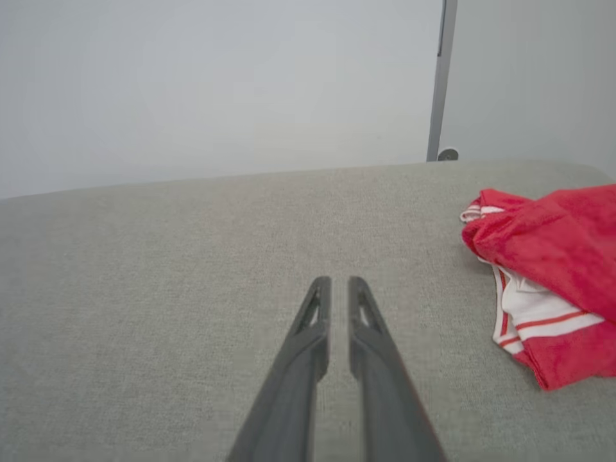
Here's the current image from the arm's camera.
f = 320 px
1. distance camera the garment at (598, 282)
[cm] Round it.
Roughly 21 cm.
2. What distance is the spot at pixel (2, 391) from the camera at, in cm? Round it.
Roughly 26 cm.
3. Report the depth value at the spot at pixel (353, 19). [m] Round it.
Roughly 0.51 m.
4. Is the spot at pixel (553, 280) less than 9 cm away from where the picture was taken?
No.
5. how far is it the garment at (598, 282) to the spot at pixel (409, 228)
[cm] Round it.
Roughly 16 cm.
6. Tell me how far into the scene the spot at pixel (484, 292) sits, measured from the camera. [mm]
Roughly 253 mm.
